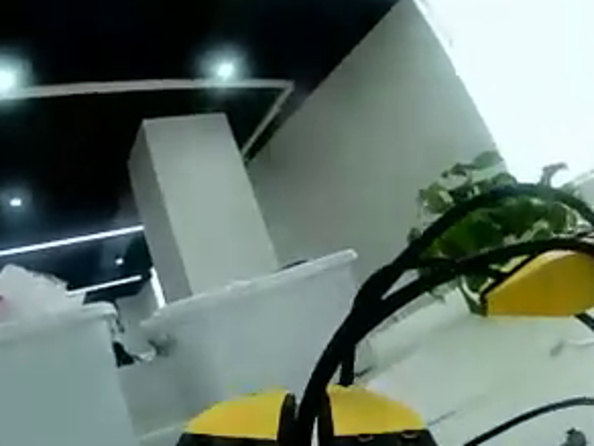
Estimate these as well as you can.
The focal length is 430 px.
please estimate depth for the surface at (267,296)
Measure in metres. 0.73 metres
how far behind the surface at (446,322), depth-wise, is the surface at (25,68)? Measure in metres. 1.36 metres
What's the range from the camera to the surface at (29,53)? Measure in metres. 2.24 metres
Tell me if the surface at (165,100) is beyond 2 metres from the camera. yes
